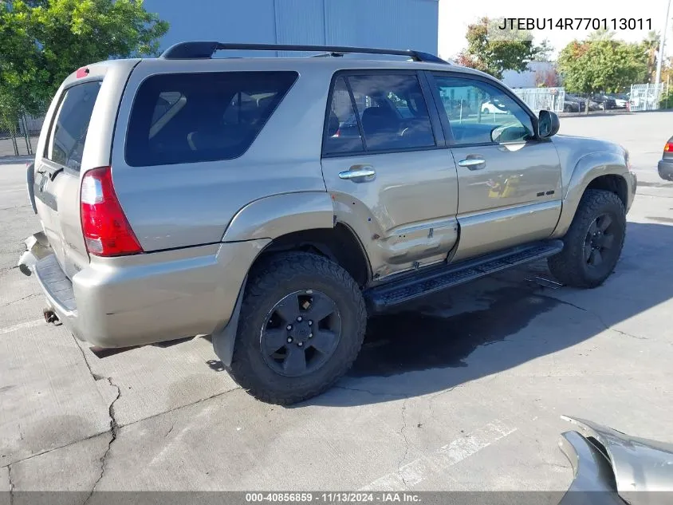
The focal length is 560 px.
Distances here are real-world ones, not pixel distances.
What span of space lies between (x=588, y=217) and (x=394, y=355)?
226 cm

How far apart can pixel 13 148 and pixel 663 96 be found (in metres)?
52.4

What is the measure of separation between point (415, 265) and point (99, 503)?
2349 millimetres

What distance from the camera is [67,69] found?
17.0 metres

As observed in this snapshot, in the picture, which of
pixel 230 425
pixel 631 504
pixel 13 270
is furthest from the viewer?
pixel 13 270

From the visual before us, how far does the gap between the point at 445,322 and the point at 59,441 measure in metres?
2.82

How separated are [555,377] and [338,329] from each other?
1434 mm

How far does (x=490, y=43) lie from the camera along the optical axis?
3943 centimetres

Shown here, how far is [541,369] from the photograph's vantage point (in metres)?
3.65

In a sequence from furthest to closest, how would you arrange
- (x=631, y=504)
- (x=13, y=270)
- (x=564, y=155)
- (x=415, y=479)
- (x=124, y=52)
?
(x=124, y=52)
(x=13, y=270)
(x=564, y=155)
(x=415, y=479)
(x=631, y=504)

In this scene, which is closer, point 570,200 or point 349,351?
point 349,351

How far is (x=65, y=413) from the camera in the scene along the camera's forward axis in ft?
10.8

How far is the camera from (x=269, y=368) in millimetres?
3168

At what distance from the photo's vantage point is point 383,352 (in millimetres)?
3990

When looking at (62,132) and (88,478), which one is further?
(62,132)

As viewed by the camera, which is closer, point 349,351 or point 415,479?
point 415,479

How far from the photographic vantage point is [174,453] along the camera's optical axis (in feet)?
9.54

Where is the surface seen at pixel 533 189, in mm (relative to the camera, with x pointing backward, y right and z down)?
(-4358, 1549, -494)

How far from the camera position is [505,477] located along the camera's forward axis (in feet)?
8.63

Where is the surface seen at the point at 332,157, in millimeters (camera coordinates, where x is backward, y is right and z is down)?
(-3301, -21, -564)

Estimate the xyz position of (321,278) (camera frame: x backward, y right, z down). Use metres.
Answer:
(-3.21, -0.09, 0.15)

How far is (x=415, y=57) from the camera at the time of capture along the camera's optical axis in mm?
4035

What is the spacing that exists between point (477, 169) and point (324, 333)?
5.36ft
